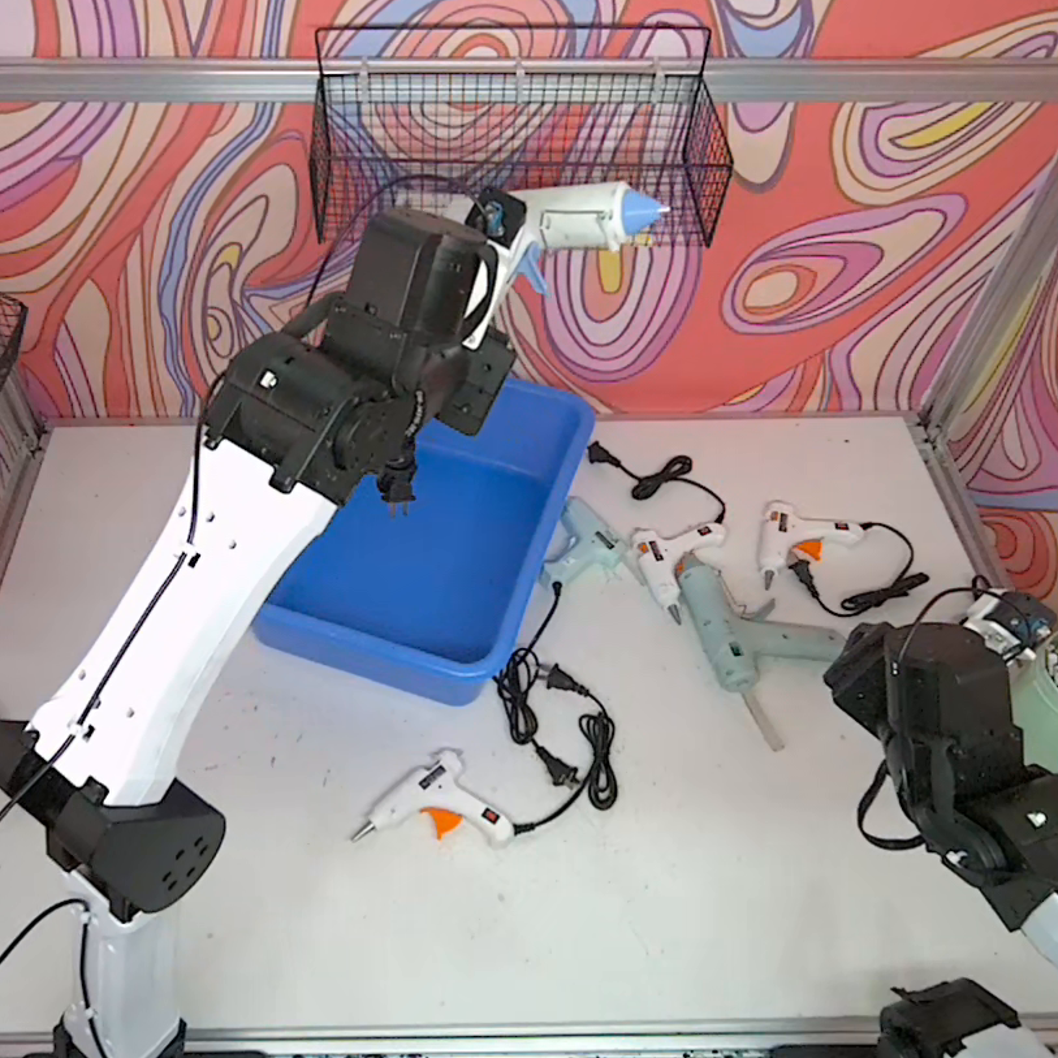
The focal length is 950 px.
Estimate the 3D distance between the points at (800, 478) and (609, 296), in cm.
33.3
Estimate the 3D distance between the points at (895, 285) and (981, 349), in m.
0.150
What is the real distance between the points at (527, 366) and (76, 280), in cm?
55.1
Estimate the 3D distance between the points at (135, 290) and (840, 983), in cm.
100.8
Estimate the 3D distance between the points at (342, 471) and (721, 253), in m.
0.777
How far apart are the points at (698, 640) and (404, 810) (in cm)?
36.3
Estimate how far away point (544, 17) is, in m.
0.904
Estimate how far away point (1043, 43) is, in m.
0.912
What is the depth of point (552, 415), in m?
1.081
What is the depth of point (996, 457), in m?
1.157
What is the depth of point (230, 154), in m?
0.997
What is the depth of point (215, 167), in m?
1.010
